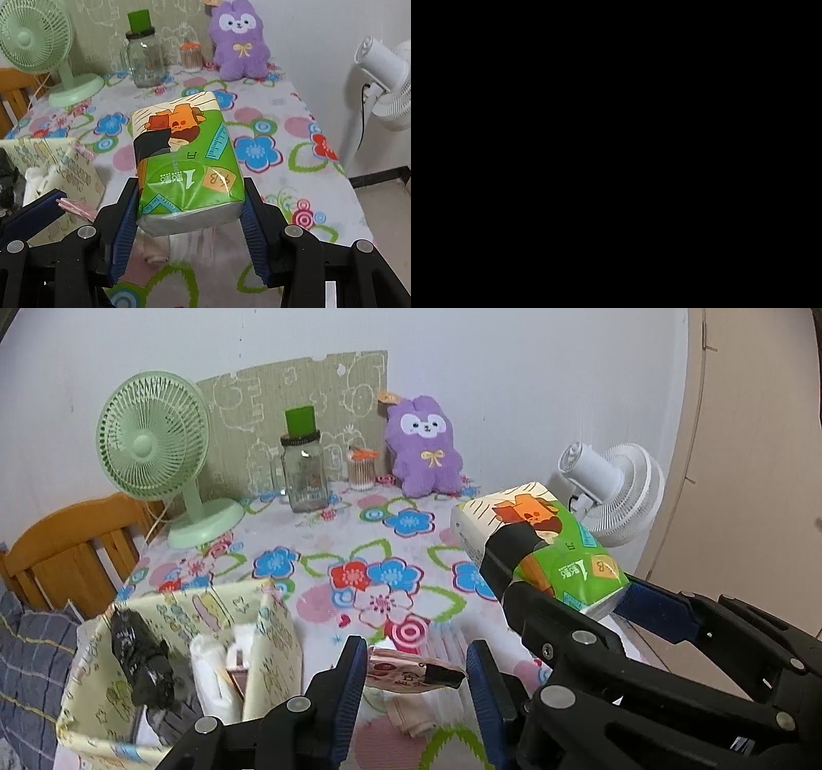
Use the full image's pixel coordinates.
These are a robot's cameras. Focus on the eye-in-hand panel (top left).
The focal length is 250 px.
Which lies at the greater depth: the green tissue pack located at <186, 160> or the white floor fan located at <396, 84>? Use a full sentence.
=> Ranking the green tissue pack located at <186, 160> and the white floor fan located at <396, 84> by depth, the farther comes out as the white floor fan.
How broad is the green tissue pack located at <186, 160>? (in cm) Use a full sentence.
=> The green tissue pack located at <186, 160> has a width of 4.7 centimetres.
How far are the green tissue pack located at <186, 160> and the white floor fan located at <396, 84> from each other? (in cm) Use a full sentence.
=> Between the green tissue pack located at <186, 160> and the white floor fan located at <396, 84>, the distance is 70.0 centimetres.
